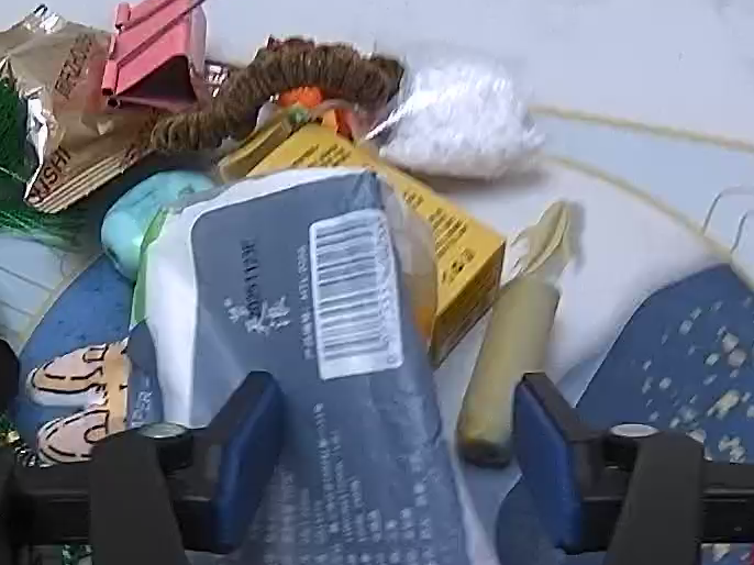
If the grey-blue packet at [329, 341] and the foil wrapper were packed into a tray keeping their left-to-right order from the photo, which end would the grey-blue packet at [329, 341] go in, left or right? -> Right
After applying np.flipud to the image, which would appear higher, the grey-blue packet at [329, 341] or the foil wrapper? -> The grey-blue packet
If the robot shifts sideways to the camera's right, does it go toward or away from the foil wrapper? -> Away from
